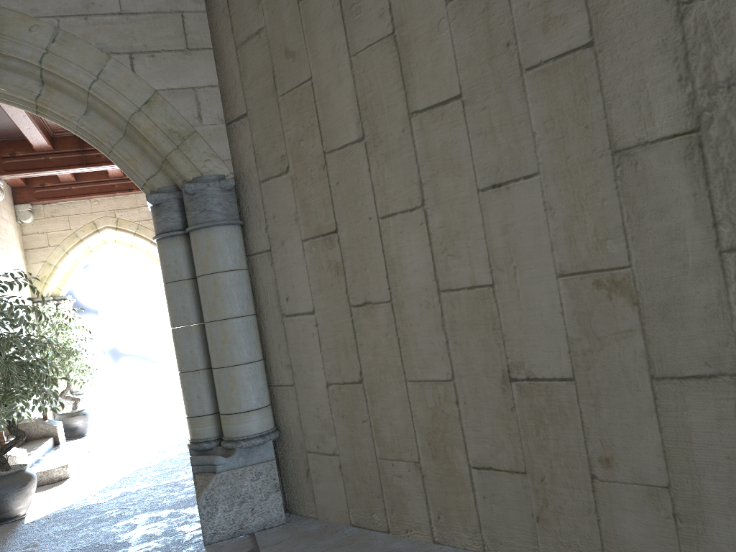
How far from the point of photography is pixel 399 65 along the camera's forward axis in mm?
2441

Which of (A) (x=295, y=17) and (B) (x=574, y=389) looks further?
(A) (x=295, y=17)

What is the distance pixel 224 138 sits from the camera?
3.17 metres

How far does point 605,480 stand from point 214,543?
1900 mm

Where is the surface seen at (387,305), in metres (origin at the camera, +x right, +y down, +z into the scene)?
(0.08, 0.00, 2.64)

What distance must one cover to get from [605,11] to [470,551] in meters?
1.95

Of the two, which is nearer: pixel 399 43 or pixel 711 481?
pixel 711 481

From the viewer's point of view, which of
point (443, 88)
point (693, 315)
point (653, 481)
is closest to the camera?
point (693, 315)

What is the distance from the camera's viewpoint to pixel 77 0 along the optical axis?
3.01 meters

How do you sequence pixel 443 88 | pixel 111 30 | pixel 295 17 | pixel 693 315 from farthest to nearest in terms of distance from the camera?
pixel 111 30, pixel 295 17, pixel 443 88, pixel 693 315

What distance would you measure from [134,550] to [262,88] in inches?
92.3

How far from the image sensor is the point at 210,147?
10.4 feet

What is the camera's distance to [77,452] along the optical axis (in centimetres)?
567

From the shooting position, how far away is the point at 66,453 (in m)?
5.72

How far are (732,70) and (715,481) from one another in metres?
1.13

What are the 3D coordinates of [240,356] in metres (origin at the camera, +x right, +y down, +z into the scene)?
(-0.63, 0.25, 3.13)

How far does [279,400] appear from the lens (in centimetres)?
326

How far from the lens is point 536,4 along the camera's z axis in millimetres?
2023

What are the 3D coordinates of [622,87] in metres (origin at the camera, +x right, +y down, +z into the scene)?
(0.75, -0.64, 1.87)

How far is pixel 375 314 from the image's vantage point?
8.85 ft

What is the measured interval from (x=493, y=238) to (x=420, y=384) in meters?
0.68

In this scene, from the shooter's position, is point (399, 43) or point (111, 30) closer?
point (399, 43)

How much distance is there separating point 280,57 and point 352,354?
1401mm
